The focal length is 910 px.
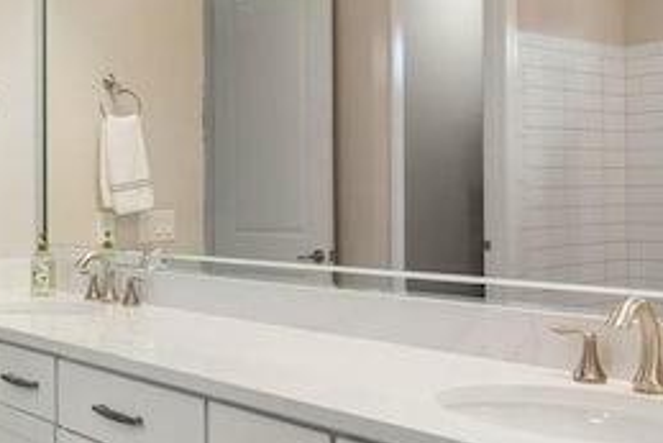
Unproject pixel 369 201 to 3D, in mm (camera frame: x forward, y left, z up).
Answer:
(1970, -73, 45)

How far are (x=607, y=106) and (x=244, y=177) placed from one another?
94 centimetres

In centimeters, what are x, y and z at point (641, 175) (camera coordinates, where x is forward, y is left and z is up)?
(157, -49, 8)

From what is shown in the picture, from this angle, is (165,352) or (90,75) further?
(90,75)

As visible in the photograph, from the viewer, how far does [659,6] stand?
1.55 m

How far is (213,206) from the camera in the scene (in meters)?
2.34

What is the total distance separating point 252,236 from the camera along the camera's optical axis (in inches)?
88.0

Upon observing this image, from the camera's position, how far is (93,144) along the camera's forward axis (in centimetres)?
272

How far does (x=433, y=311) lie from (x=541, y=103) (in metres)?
0.44

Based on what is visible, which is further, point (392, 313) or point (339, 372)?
point (392, 313)

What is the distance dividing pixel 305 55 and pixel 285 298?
57 centimetres

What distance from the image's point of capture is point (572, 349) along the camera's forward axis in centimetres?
161

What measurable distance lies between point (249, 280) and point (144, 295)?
432 millimetres

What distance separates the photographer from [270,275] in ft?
7.18

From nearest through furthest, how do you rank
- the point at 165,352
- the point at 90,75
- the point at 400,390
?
the point at 400,390 → the point at 165,352 → the point at 90,75

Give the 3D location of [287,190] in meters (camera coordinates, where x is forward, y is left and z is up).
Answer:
(2.16, 0.11, 0.07)

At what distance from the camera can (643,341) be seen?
57.8 inches

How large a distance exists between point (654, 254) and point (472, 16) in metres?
0.56

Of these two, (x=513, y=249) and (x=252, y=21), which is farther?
(x=252, y=21)

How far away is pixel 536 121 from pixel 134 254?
132 centimetres

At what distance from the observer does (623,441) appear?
55.4 inches

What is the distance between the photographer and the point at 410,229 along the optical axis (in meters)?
1.89

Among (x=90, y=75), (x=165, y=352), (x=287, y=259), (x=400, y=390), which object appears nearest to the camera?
(x=400, y=390)
